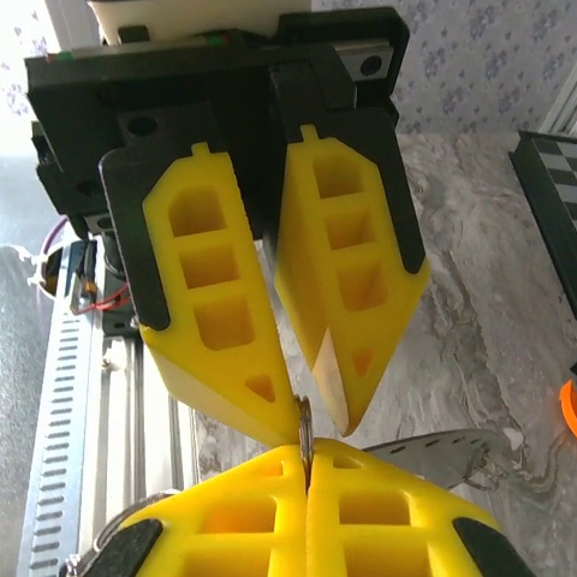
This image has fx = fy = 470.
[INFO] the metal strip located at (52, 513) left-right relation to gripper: left
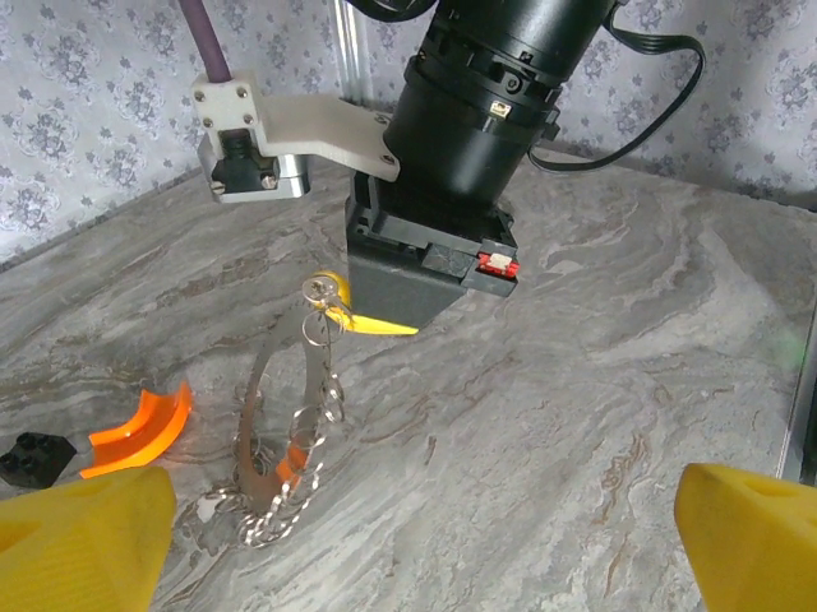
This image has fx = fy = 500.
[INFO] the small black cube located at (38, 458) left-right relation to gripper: left
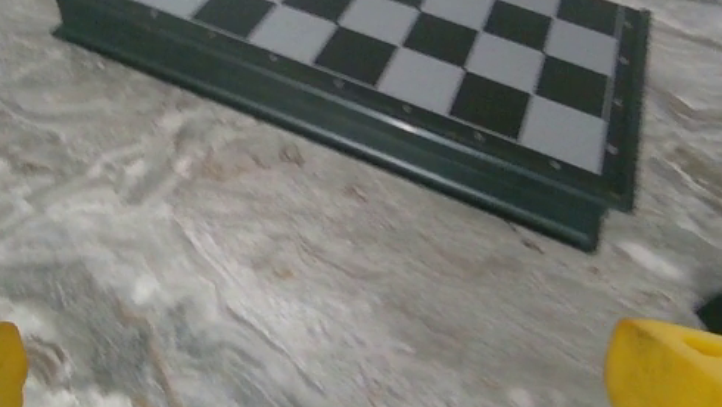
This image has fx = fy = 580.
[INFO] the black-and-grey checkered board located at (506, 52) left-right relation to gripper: right
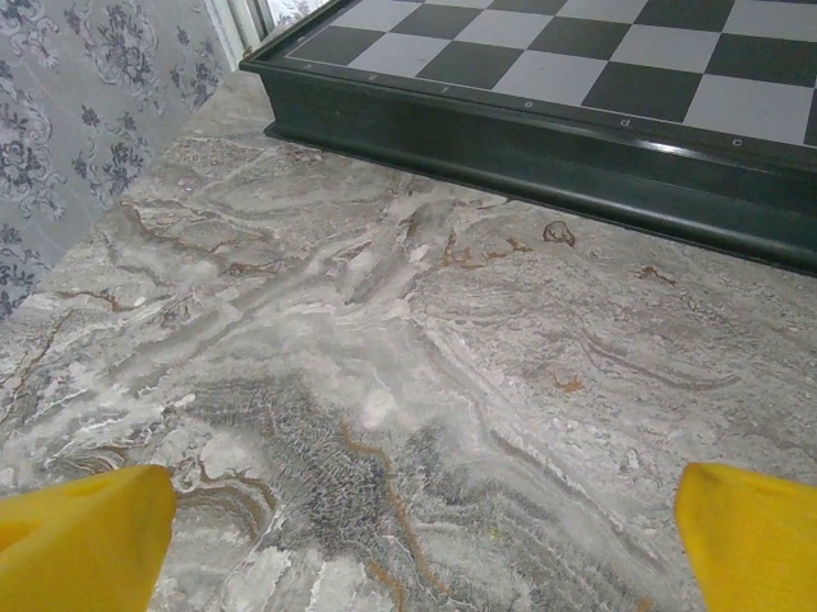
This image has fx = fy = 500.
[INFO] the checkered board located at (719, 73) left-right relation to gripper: right
